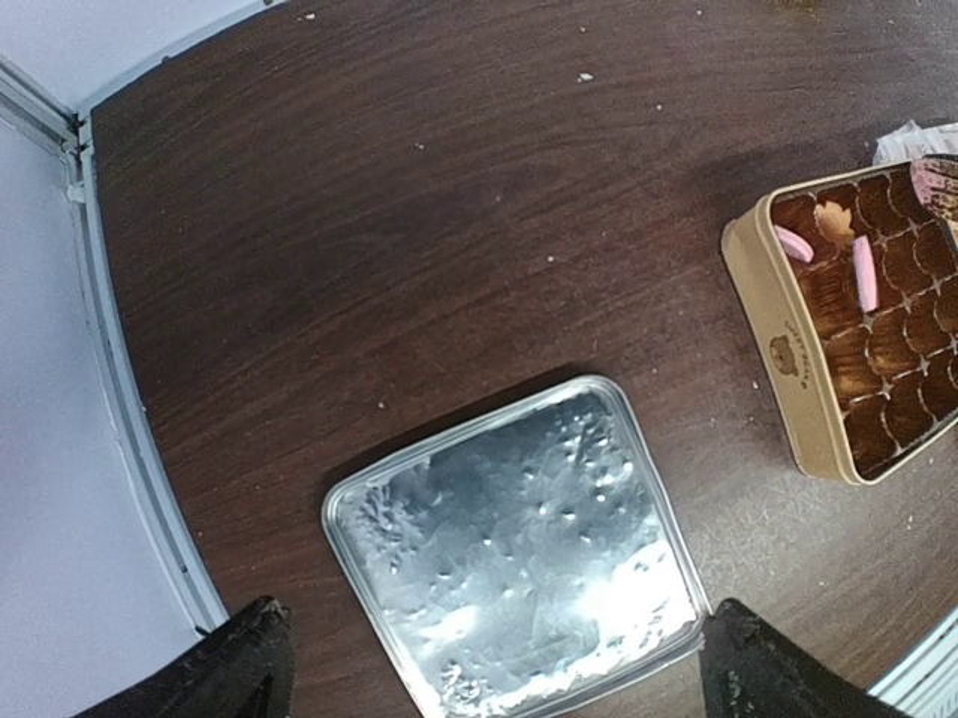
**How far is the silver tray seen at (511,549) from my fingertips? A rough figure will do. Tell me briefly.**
Around 19 cm, I'd say.

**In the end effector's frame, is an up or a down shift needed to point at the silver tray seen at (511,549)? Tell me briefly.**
It's down.

